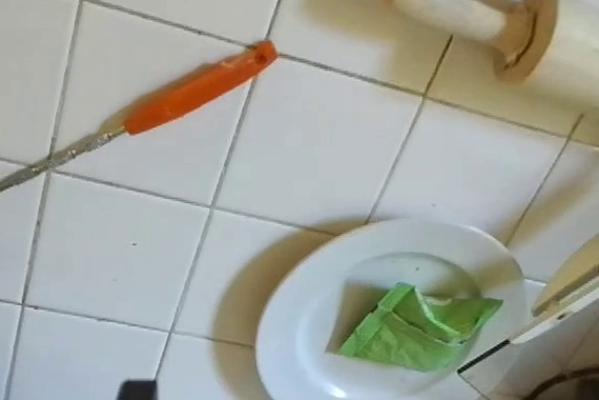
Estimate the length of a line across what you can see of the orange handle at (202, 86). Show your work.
True size ≈ 10.4 cm
Endpoints: (124, 127), (275, 49)
Size in pixels = √((275 - 124)² + (127 - 49)²) = 170 px
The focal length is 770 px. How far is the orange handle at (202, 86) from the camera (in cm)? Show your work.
Depth = focal length × true size / size in pixels = 770 × 10.4 / 170 = 47.1 cm
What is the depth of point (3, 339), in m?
0.583
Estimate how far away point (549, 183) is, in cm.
53.9
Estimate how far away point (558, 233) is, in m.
0.566
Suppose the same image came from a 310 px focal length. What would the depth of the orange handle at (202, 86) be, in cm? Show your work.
Depth = focal length × true size / size in pixels = 310 × 10.4 / 170 = 19.0 cm
